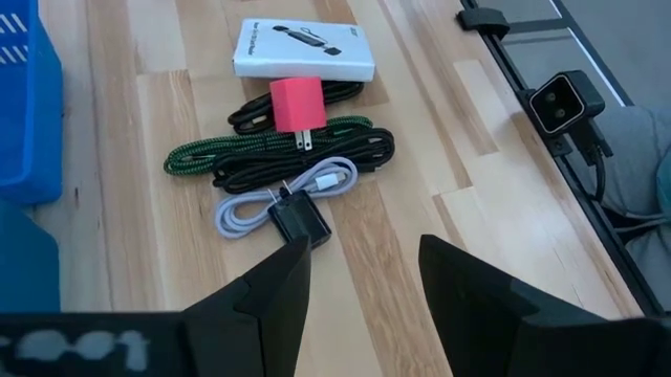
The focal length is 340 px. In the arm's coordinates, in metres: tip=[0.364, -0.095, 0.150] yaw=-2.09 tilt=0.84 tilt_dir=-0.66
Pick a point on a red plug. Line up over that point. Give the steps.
Red plug: at (299, 109)
Spot straight below the gripper: (319, 315)
Error right in the picture: about -0.023 m
Error up in the picture: about 0.138 m
Picture right, in the arm's axes = (cos(yaw), sin(yaw)) = (cos(-2.09), sin(-2.09)) = (-0.496, -0.868)
Picture up, in the arm's axes = (-sin(yaw), cos(yaw)) = (0.868, -0.496)
Move = error right * picture right + error up * picture up = -0.023 * (-0.496, -0.868) + 0.138 * (0.868, -0.496) = (0.131, -0.048) m
Goal = tip + move = (0.364, -0.095) + (0.131, -0.048) = (0.495, -0.143) m
Distance to move = sqrt(0.131^2 + (-0.048)^2) = 0.140 m
Lined up to begin with (within 0.02 m)? 0.140 >= 0.02, so no
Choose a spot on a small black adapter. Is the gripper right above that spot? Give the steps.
Small black adapter: at (295, 214)
Spot straight below the gripper: (319, 315)
Error right in the picture: about -0.022 m
Error up in the picture: about 0.062 m
Picture right, in the arm's axes = (cos(yaw), sin(yaw)) = (cos(-2.09), sin(-2.09)) = (-0.496, -0.868)
Picture up, in the arm's axes = (-sin(yaw), cos(yaw)) = (0.868, -0.496)
Move = error right * picture right + error up * picture up = -0.022 * (-0.496, -0.868) + 0.062 * (0.868, -0.496) = (0.065, -0.012) m
Goal = tip + move = (0.364, -0.095) + (0.065, -0.012) = (0.429, -0.107) m
Distance to move = sqrt(0.065^2 + (-0.012)^2) = 0.066 m
Lined up (within 0.02 m)? 0.066 >= 0.02, so no
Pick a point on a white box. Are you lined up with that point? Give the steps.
White box: at (287, 47)
Spot straight below the gripper: (319, 315)
Error right in the picture: about -0.037 m
Error up in the picture: about 0.209 m
Picture right, in the arm's axes = (cos(yaw), sin(yaw)) = (cos(-2.09), sin(-2.09)) = (-0.496, -0.868)
Picture up, in the arm's axes = (-sin(yaw), cos(yaw)) = (0.868, -0.496)
Move = error right * picture right + error up * picture up = -0.037 * (-0.496, -0.868) + 0.209 * (0.868, -0.496) = (0.200, -0.072) m
Goal = tip + move = (0.364, -0.095) + (0.200, -0.072) = (0.564, -0.167) m
Distance to move = sqrt(0.200^2 + (-0.072)^2) = 0.213 m
Lined up (within 0.02 m)? 0.213 >= 0.02, so no
